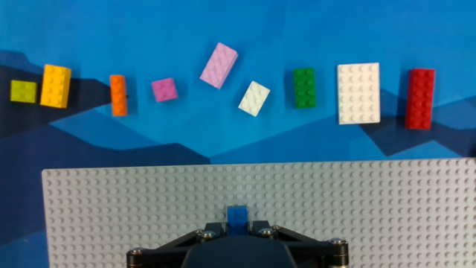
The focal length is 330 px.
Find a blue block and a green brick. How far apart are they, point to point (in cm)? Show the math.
Blue block: at (236, 214), depth ~ 27.4 cm
Green brick: at (305, 86), depth ~ 26.9 cm
Difference in the image plane ~ 11.7 cm
Depth difference = 27.4 - 26.9 = 0.5 cm
Total distance = sqrt(difference in the image plane**2 + depth difference**2) = sqrt(11.7**2 + 0.5**2) = 11.7 cm
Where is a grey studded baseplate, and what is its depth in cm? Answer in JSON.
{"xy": [396, 205], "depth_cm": 28.6}
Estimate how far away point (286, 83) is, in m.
0.28
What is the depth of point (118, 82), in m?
0.27
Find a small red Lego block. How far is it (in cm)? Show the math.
Position in the image: (419, 100)
Edge pixels: (417, 129), (422, 68)
Apparent span = sqrt((422 - 417)**2 + (129 - 68)**2) = 61 px
Actual span ~ 4.8 cm
Distance = focal length * actual span / apparent span = 330 * 4.8 / 61 = 26.0 cm
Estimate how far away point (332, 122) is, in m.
0.28
